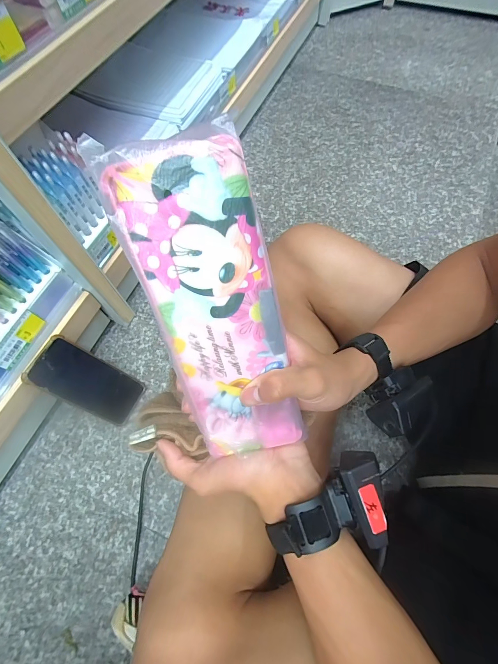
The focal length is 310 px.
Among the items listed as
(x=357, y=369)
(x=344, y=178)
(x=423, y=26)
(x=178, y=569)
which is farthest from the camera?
(x=423, y=26)

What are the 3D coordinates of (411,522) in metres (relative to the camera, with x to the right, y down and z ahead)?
(0.191, 0.223, 0.363)

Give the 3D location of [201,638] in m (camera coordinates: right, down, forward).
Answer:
(-0.039, 0.251, 0.253)

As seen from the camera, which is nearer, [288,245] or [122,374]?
[288,245]

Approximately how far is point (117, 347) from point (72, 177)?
28.2 cm

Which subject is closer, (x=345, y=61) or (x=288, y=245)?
(x=288, y=245)

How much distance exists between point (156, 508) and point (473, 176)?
972 mm

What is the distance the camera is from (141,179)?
16.4 cm

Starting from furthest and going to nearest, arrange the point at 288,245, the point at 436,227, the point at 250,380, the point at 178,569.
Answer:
the point at 436,227, the point at 288,245, the point at 178,569, the point at 250,380

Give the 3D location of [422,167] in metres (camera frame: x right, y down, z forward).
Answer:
(0.425, -0.403, 0.757)

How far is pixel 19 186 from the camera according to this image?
1.013ft

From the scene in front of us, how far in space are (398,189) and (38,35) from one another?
699 mm

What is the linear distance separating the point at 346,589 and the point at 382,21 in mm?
1624

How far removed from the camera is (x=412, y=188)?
728mm

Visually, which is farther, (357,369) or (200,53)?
(200,53)

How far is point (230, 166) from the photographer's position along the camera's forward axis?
16.3 cm

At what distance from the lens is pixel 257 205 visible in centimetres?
70.3

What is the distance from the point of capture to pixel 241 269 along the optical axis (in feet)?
0.617

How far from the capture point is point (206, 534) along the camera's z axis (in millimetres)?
325

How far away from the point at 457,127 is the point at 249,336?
99.8 centimetres

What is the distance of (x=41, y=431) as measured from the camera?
511 millimetres

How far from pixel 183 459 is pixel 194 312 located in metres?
0.149

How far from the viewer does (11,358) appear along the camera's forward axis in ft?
1.349
